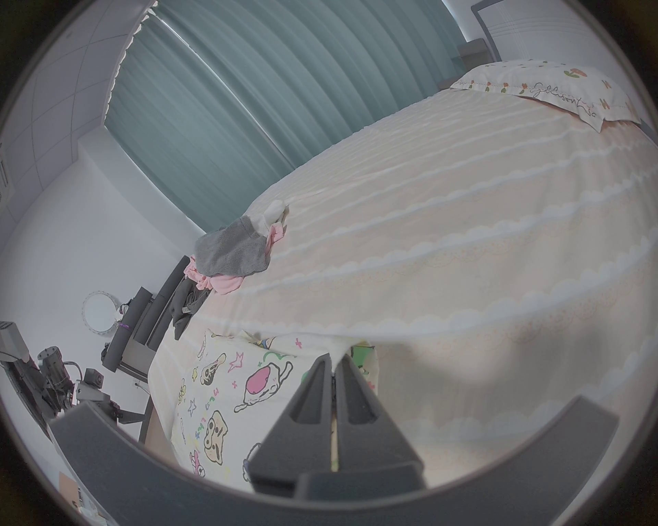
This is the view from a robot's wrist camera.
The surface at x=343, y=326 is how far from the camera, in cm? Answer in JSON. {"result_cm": 16.9}
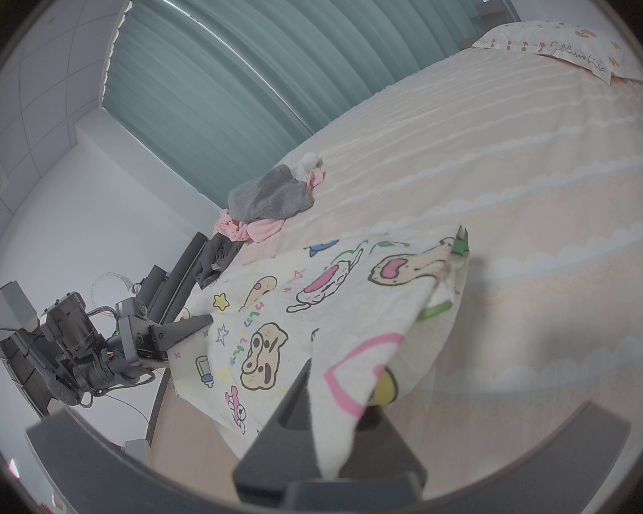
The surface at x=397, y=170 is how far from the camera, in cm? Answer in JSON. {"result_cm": 26.0}
